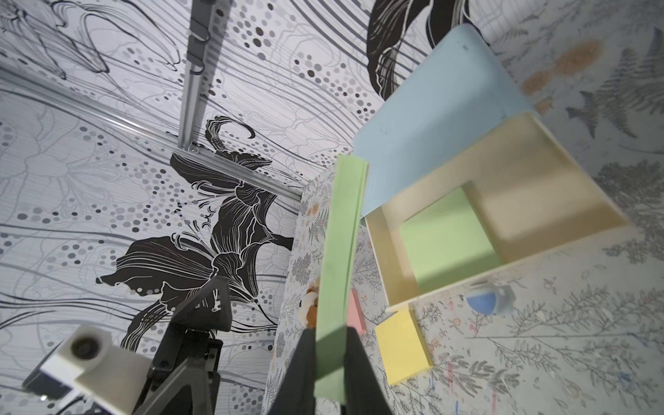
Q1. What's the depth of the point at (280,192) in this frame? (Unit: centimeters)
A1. 91.6

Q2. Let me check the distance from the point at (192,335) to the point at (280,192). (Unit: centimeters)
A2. 67.5

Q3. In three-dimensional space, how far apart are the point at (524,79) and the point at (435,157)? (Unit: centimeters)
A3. 25.2

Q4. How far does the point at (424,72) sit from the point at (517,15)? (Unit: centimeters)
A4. 26.1

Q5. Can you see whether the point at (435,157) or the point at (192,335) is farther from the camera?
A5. point at (192,335)

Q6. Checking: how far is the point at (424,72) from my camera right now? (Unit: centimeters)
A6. 24.2

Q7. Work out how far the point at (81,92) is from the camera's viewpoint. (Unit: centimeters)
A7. 61.7

